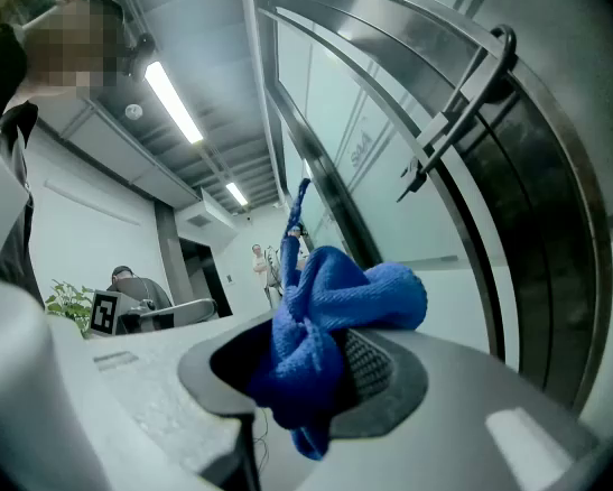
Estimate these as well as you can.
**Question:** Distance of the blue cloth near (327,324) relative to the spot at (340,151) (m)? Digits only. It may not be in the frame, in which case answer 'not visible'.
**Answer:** 0.912

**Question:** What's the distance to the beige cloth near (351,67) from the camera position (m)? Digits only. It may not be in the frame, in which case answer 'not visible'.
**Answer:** not visible

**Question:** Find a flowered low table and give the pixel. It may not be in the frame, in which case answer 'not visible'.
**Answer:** not visible

